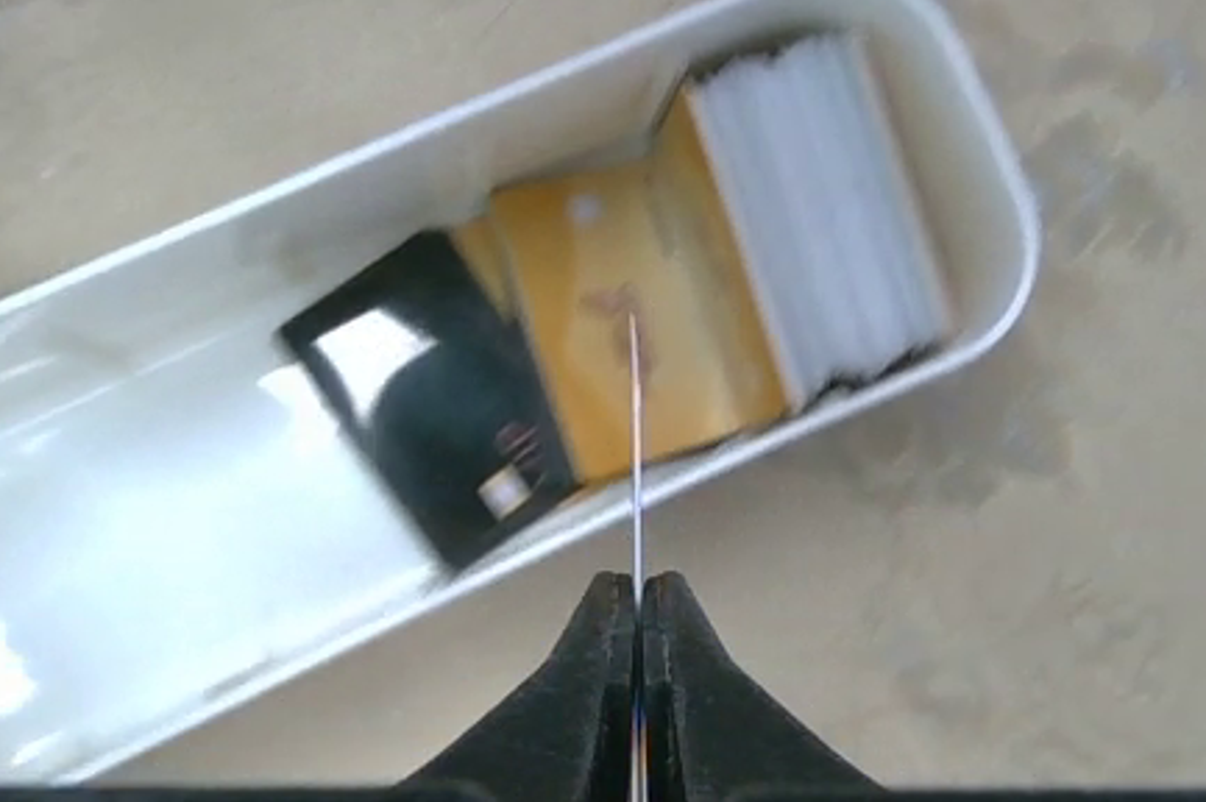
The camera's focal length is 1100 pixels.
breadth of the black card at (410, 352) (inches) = 2.2
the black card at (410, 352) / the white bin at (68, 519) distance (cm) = 10.5
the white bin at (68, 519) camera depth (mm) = 302
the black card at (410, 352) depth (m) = 0.311
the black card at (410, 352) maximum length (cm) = 8.4
